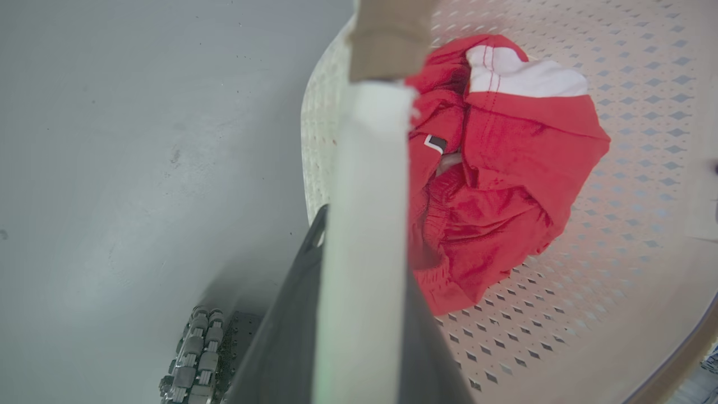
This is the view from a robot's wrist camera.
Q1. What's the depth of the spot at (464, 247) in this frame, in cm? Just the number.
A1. 22.6

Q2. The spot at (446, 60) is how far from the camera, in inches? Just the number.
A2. 8.2

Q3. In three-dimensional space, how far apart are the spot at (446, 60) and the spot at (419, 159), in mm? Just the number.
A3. 78

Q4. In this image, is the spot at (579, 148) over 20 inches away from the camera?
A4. Nope.

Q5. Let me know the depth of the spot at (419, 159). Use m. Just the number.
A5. 0.207

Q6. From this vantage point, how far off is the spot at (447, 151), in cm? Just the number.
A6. 21.5

